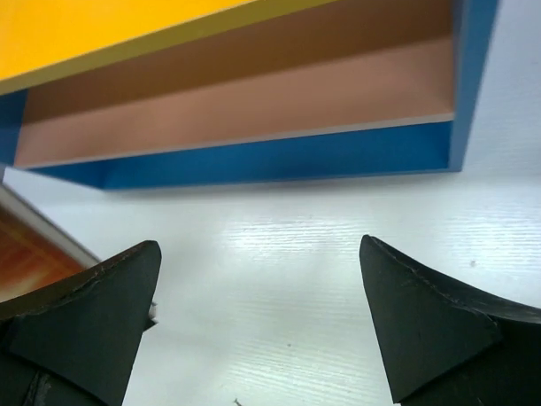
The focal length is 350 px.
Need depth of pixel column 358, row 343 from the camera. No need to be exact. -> Around 35 cm.
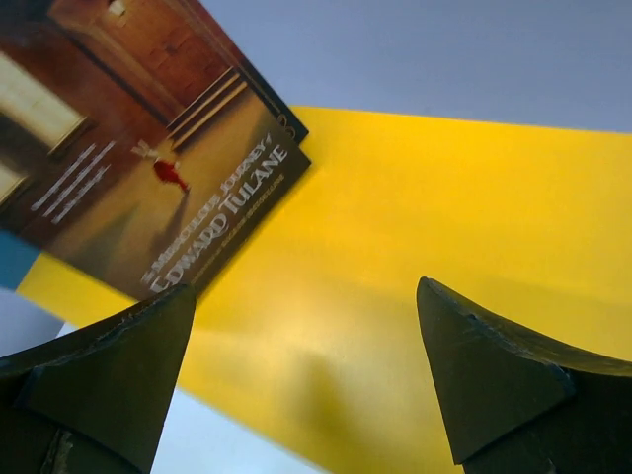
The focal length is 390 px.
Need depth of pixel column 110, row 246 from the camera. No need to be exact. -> Around 19 cm.
